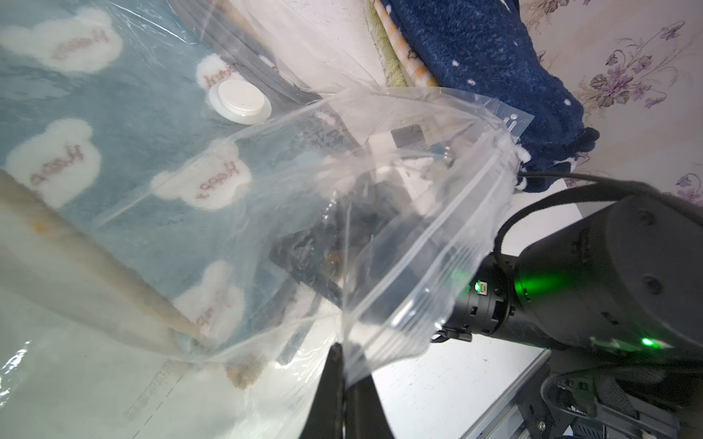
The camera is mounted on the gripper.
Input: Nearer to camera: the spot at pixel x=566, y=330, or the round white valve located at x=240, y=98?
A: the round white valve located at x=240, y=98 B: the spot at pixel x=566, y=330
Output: B
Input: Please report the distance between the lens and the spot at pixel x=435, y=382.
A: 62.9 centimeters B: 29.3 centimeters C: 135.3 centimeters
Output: B
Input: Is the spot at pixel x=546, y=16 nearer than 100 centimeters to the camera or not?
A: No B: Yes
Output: B
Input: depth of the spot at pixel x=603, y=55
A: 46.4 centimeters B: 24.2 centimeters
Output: A
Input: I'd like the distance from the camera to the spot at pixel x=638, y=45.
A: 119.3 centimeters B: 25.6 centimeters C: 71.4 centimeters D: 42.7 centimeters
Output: D
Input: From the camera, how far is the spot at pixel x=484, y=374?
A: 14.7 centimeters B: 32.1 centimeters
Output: B
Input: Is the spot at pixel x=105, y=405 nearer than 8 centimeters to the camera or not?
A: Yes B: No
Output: B
